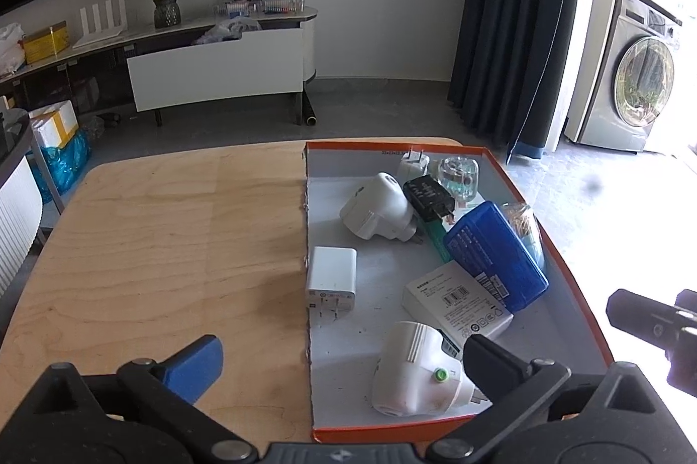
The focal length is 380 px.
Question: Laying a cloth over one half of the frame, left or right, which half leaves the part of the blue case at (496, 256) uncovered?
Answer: left

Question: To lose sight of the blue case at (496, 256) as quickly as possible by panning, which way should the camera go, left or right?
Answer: left

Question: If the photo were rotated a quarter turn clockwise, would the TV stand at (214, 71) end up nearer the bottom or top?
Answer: top

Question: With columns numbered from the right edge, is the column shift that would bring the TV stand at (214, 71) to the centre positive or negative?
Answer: negative

